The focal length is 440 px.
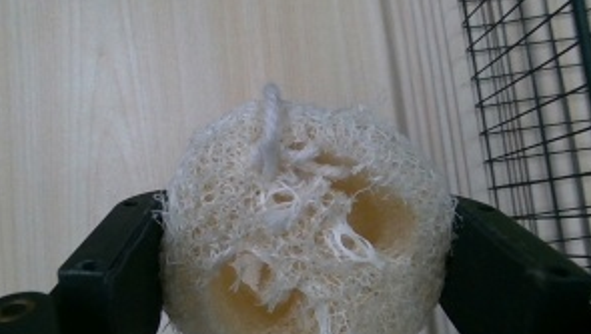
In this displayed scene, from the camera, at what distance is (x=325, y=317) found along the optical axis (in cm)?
7.5

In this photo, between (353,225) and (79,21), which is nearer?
(353,225)

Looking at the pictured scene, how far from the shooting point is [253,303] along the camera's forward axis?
0.248 ft

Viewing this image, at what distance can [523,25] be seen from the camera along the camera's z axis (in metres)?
0.220

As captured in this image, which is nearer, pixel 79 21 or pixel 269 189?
pixel 269 189

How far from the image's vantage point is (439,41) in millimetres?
218

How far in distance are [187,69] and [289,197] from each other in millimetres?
156

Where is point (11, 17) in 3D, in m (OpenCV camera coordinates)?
(-0.143, -0.076, 0.209)

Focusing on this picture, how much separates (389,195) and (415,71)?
0.512 ft

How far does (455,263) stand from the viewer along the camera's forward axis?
0.084m

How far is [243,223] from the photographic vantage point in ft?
0.233

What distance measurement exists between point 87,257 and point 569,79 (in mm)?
229

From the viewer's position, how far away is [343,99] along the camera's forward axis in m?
0.212

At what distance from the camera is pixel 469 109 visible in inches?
8.43

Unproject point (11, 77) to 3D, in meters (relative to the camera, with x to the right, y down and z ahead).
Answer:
(-0.141, -0.045, 0.205)

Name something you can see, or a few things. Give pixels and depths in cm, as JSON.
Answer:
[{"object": "round loofah sponge", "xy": [305, 249], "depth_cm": 7.3}]
